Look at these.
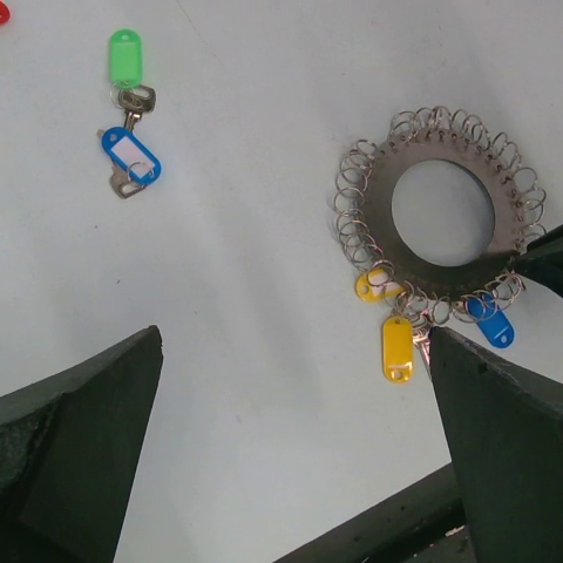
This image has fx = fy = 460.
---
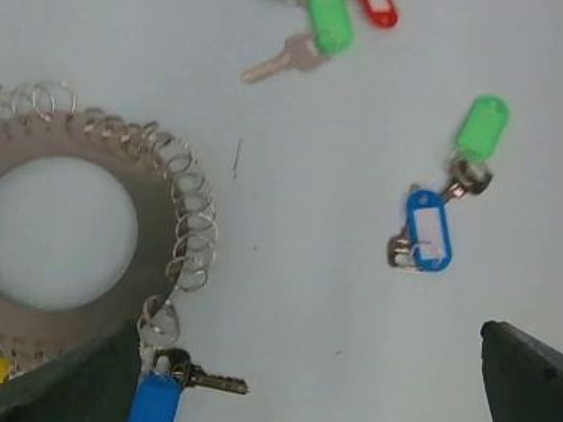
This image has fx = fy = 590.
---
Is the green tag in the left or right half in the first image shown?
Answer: left
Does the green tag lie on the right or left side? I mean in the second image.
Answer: right
